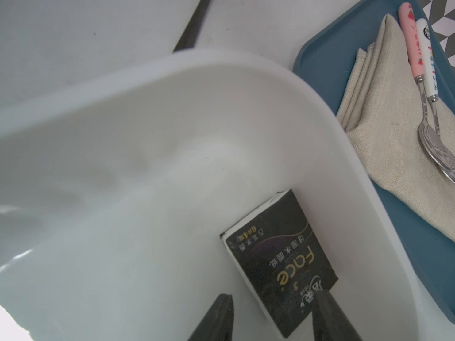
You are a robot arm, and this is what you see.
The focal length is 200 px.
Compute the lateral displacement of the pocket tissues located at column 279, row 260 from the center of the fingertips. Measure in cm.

right by 1.1

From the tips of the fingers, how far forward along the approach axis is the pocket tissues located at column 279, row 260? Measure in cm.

2.0

